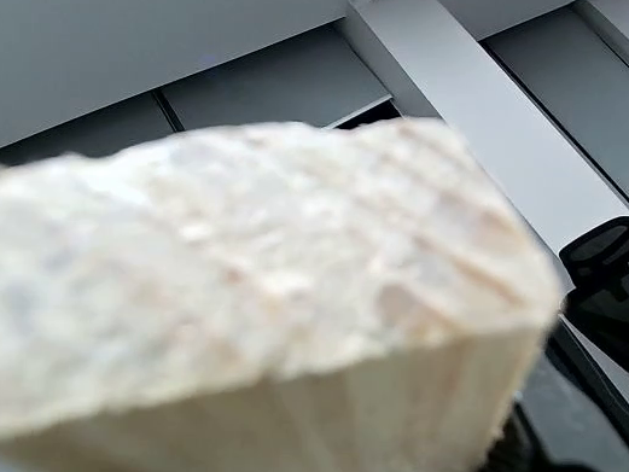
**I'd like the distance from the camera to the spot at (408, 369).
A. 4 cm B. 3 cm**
A

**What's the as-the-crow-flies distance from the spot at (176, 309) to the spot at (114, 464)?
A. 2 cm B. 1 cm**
A

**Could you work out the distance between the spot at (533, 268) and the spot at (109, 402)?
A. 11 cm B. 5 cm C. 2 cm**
B

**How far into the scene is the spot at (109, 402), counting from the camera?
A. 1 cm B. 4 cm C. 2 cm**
B

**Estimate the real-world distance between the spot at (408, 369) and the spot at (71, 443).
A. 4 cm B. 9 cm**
A

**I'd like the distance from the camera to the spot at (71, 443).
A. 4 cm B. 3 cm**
A

